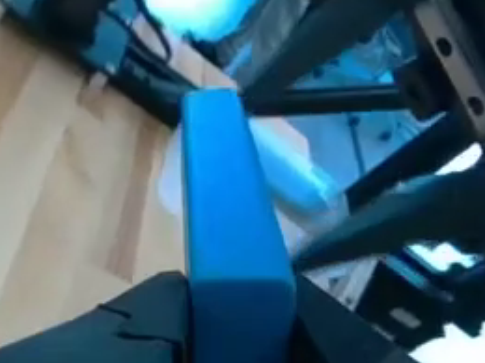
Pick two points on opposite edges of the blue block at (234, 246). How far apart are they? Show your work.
Real size ≈ 1.4 cm
Edges: (188, 249), (283, 244)
Apparent size = √((283 - 188)² + (249 - 244)²) = 95 px
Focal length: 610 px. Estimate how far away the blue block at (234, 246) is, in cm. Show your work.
Depth = focal length × real size / apparent size = 610 × 1.4 / 95 = 9.0 cm
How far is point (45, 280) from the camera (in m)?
0.39
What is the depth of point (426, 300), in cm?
73.7
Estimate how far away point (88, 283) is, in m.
0.41
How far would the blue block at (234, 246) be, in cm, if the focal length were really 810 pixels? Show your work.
Depth = focal length × real size / apparent size = 810 × 1.4 / 95 = 11.9 cm
